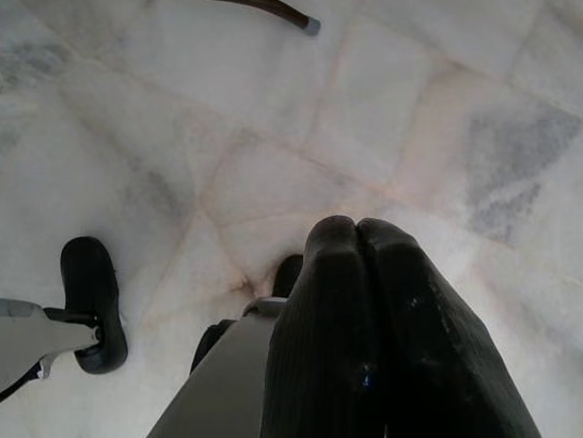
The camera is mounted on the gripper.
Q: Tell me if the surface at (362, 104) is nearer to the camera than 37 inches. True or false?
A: True
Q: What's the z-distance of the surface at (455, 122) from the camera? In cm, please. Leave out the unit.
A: 67.3
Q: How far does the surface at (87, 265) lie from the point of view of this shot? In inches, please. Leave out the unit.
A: 24.7
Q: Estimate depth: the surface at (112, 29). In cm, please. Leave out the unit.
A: 69.9
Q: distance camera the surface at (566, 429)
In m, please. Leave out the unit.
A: 0.627
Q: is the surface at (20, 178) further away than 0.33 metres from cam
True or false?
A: True
